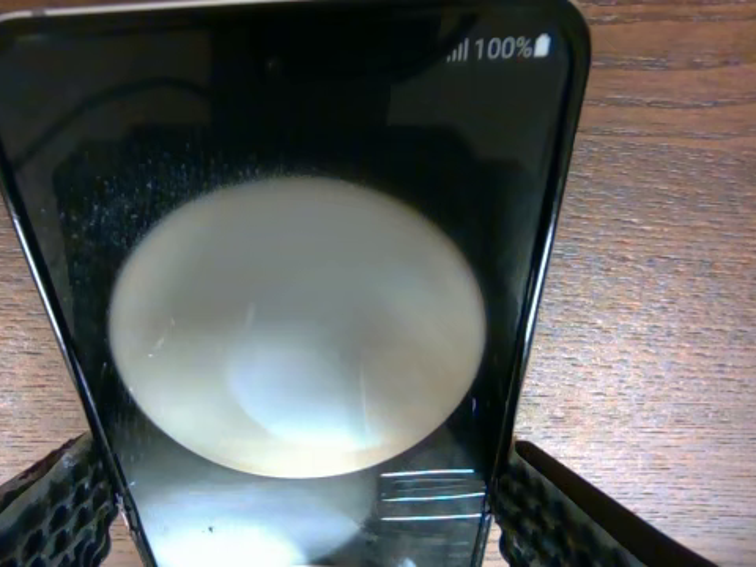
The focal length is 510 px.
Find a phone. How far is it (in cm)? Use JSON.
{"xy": [197, 125], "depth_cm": 6.2}
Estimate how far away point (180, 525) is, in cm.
9.4
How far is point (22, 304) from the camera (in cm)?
12.8
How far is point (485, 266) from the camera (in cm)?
7.1
